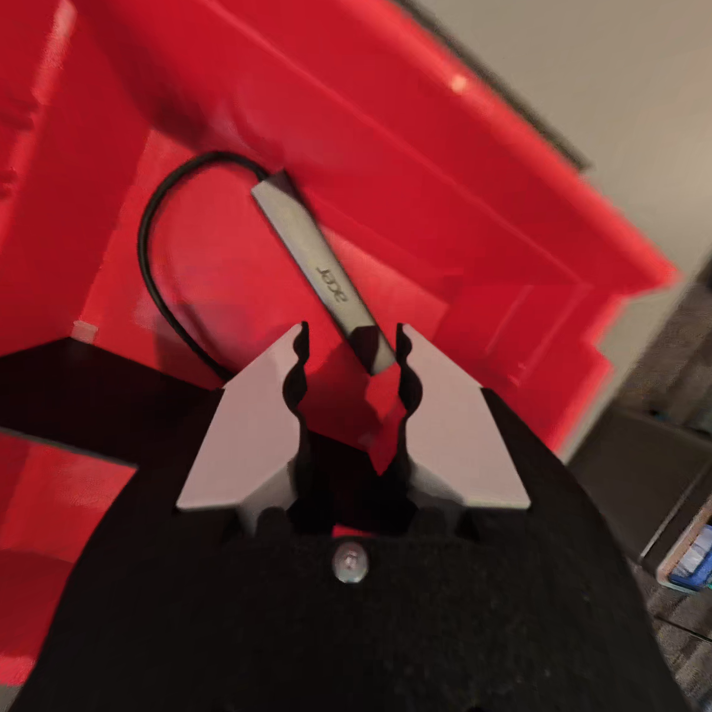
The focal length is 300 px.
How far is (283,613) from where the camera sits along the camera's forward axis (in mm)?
44

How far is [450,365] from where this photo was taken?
103mm

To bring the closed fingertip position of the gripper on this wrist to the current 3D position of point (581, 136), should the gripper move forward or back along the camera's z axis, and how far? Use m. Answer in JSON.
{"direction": "forward", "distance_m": 0.032}

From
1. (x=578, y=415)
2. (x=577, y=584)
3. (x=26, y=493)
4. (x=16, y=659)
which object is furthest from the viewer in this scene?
(x=26, y=493)

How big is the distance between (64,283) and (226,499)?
0.142 metres

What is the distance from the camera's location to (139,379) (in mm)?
152

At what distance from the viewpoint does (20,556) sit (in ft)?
0.573

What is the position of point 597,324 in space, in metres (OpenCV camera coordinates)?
(0.088, -0.011, 0.109)

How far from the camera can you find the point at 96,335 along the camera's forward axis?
0.157 m

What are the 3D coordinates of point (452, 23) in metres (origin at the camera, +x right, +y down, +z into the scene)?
(0.051, -0.174, 0.156)

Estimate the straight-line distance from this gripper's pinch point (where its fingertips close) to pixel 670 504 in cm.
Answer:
119.1

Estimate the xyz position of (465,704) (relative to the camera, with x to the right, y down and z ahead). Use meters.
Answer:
(0.013, 0.043, 0.037)

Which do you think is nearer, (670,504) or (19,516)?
(19,516)

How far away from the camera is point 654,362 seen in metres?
1.124

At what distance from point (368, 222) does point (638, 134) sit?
18.8 centimetres

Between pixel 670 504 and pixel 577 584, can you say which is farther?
pixel 670 504

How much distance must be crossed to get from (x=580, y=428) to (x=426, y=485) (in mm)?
244

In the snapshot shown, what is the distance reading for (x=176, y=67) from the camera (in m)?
0.110

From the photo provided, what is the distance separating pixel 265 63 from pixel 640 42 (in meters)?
0.235

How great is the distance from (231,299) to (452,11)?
0.623 feet

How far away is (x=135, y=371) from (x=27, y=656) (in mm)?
144

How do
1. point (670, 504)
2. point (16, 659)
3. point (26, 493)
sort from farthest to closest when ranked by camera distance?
point (670, 504) → point (26, 493) → point (16, 659)

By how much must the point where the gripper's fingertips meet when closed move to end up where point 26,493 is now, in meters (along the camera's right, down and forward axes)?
(-0.186, 0.093, 0.017)

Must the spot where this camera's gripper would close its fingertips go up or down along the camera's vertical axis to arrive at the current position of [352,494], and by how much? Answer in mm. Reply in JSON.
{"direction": "down", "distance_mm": 87}

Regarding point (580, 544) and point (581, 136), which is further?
point (581, 136)

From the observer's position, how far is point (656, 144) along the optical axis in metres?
0.194

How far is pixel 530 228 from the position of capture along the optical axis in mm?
106
